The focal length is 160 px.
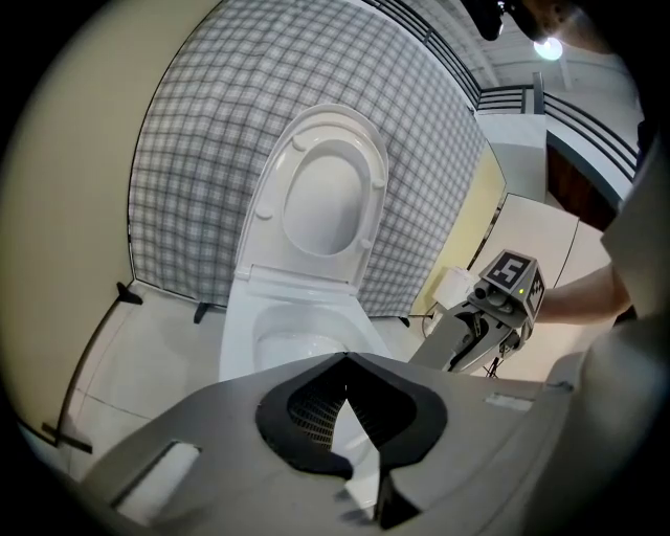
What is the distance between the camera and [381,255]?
0.906 m

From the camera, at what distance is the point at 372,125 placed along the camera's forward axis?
387mm

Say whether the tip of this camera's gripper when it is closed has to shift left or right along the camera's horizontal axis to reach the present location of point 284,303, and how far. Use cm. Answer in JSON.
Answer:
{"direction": "left", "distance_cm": 14.2}

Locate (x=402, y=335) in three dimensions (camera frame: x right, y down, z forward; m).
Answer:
(0.524, 0.532, 1.166)

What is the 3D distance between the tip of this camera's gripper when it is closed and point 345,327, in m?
0.331

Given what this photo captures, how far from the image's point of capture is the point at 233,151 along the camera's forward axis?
44.8cm

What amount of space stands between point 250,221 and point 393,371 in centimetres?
38.3

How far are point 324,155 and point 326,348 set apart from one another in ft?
1.894

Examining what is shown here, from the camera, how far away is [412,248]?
0.975 meters

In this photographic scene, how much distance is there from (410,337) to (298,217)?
1258 mm

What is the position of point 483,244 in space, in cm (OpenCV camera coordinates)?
(160.1, -27.8, 136.2)

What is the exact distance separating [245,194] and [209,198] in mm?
153

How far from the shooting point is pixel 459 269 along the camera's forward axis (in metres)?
1.069

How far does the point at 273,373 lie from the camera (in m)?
0.073

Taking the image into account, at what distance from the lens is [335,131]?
333 millimetres

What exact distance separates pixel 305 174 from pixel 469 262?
178.5 centimetres

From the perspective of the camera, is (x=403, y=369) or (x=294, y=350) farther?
(x=294, y=350)

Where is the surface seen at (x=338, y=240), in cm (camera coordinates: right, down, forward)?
(0.4, -9.5, 50.5)

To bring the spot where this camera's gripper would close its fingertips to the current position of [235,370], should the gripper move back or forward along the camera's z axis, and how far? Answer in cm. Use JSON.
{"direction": "forward", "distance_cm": 7.6}

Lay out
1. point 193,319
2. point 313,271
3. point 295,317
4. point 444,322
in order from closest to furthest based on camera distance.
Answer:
point 444,322 → point 295,317 → point 313,271 → point 193,319

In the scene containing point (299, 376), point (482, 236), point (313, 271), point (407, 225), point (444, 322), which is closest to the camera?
point (299, 376)

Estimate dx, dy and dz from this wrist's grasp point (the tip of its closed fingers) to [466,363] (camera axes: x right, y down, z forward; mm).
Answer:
(147, 60, 32)

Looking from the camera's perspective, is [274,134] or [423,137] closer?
[274,134]

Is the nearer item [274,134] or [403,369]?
[403,369]

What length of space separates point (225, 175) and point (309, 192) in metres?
0.382

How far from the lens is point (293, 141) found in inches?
11.90

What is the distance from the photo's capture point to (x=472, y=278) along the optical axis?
106.2 centimetres
